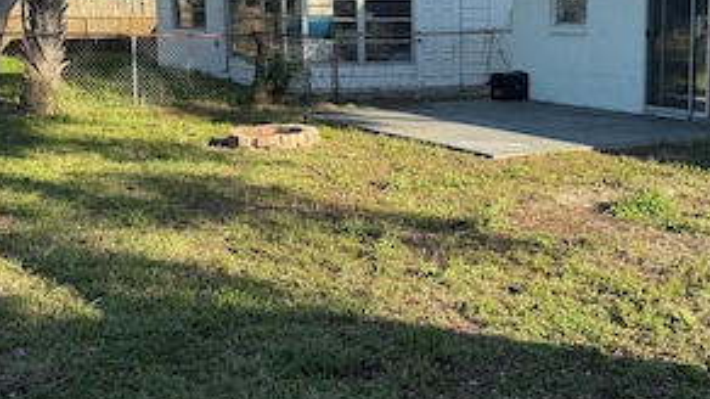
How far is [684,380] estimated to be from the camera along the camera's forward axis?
4.45 metres

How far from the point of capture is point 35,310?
5763 mm

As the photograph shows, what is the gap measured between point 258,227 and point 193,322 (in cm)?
228

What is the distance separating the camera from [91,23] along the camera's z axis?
35585 mm

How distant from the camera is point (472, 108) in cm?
1629

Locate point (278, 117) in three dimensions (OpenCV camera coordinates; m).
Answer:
(-1.07, -1.16, 15.33)

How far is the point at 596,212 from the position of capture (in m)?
8.07

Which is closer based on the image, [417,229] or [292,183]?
[417,229]

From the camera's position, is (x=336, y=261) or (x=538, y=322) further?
(x=336, y=261)

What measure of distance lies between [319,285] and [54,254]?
185 centimetres

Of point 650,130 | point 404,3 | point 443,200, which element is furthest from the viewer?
point 404,3

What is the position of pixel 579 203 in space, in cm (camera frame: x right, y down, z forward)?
(182, 3, 848)

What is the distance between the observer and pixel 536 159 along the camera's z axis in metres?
10.8

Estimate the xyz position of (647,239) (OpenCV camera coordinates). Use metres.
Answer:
(2.01, 0.28, 7.12)

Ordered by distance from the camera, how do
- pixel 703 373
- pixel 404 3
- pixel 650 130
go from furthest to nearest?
pixel 404 3, pixel 650 130, pixel 703 373

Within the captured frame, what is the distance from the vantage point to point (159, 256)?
6.84 metres

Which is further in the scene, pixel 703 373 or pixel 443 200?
pixel 443 200

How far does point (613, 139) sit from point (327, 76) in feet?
27.3

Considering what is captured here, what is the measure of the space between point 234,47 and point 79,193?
13.3 meters

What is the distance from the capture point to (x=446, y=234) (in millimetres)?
7402

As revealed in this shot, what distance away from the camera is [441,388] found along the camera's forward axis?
4540 mm

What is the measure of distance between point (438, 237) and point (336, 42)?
11.8m

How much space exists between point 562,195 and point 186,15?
60.5 ft
